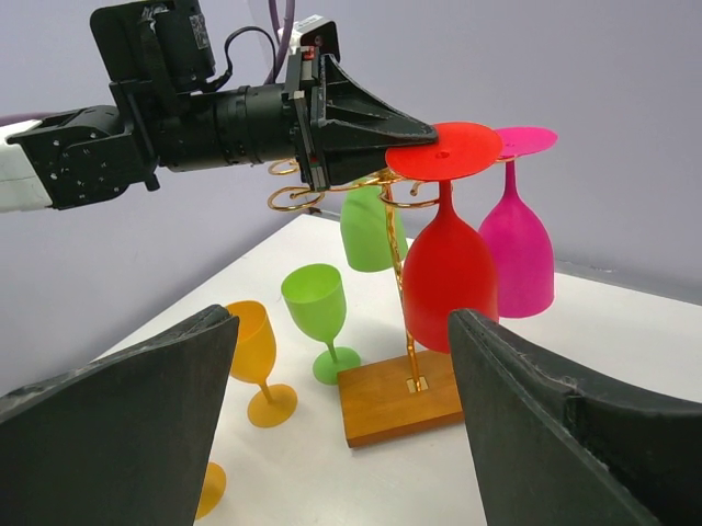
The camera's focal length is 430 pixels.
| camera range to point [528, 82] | 63.4cm |
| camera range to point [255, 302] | 55.5cm |
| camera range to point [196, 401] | 11.2cm |
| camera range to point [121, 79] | 29.0cm |
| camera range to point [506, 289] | 37.6cm |
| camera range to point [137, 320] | 88.8cm |
